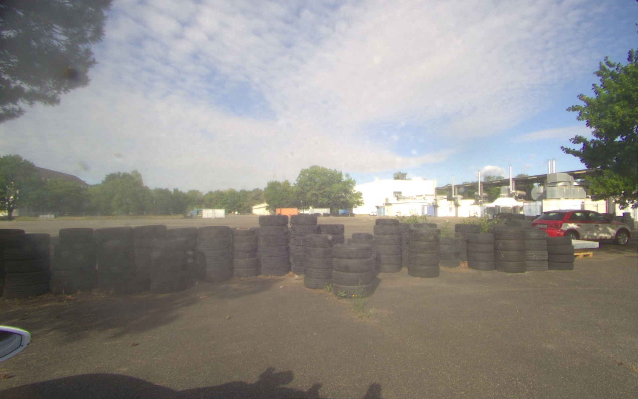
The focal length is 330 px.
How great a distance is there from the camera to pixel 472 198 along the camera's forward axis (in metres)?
75.1

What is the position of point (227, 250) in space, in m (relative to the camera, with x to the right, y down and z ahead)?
(-1.94, 0.92, 6.89)

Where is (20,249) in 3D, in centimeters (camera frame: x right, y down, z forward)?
(-531, 75, 579)

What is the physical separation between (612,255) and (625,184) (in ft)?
8.76

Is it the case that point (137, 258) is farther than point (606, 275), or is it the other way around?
point (606, 275)

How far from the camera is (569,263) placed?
8045 millimetres

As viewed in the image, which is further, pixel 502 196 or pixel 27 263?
pixel 502 196

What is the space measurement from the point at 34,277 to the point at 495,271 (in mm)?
9797

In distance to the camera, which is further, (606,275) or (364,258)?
(606,275)

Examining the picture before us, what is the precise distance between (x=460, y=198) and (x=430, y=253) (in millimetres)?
71048

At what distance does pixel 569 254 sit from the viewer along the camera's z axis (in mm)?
8020

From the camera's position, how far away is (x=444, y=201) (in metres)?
78.3

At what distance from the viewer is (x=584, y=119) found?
890cm

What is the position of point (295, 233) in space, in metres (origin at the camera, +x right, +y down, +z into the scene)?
(-0.53, 0.60, 7.29)

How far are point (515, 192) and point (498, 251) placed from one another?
58.2 meters

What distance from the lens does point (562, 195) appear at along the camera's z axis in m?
47.7

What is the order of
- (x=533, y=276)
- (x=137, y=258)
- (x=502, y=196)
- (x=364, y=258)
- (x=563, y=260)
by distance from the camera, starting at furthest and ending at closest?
(x=502, y=196), (x=563, y=260), (x=533, y=276), (x=137, y=258), (x=364, y=258)

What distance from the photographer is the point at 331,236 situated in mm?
6227

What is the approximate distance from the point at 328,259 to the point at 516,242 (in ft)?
16.1

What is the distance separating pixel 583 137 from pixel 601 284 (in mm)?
7088

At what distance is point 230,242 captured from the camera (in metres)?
6.97

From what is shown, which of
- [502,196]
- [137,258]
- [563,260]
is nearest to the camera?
[137,258]

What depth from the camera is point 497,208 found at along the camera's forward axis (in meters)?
61.6
